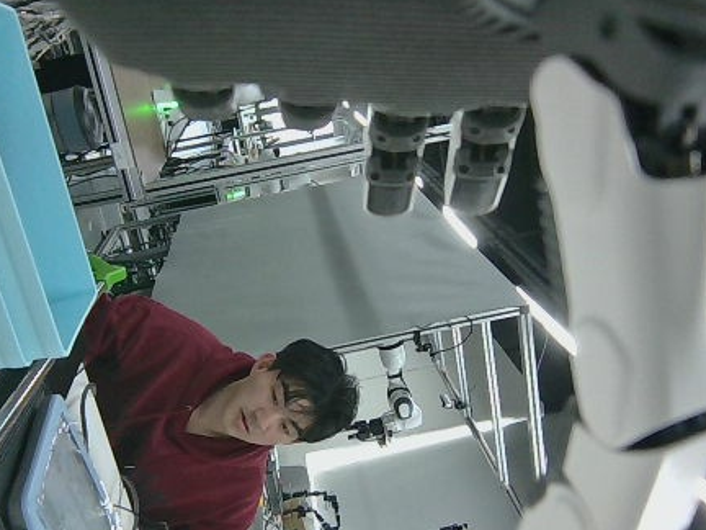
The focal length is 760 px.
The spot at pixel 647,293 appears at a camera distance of 3.5 inches.
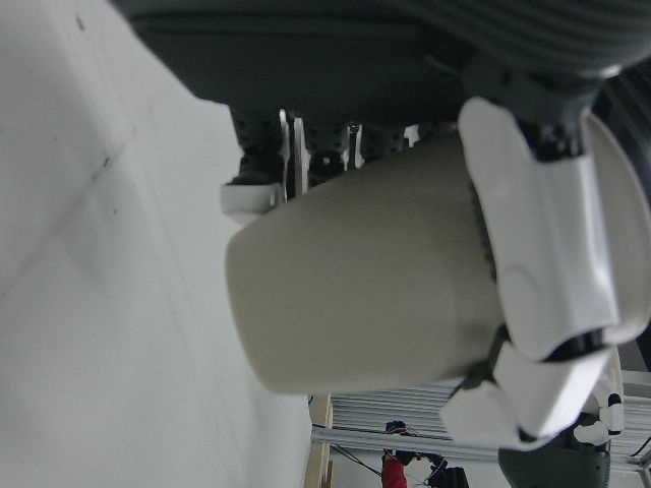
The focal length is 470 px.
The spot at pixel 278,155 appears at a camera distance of 6.2 inches.
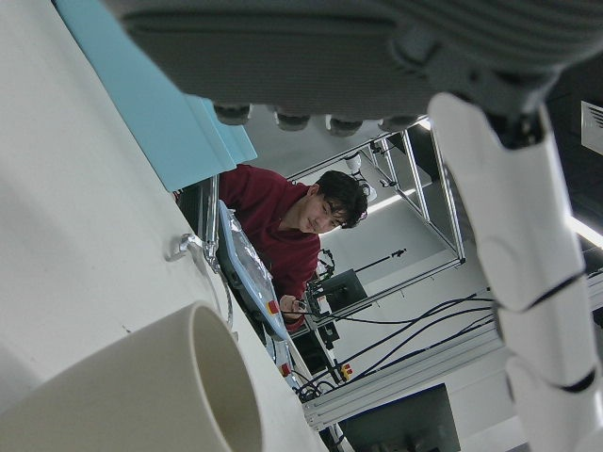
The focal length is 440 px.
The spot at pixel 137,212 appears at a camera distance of 18.5 inches.
